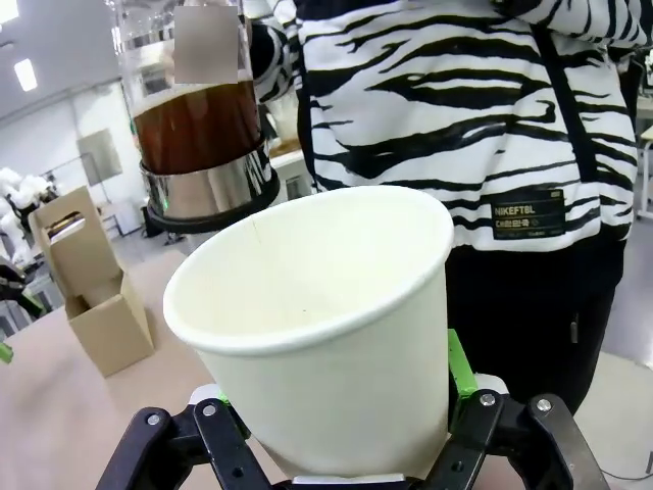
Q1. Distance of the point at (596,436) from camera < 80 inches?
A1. yep

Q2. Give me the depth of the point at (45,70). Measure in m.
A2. ~3.164 meters

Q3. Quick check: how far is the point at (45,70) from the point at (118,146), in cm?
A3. ~226.6 centimeters

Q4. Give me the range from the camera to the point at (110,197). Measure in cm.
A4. ~541.0 centimeters

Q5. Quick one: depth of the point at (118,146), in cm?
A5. ~539.0 centimeters

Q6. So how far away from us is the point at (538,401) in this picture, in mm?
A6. ~93 millimeters

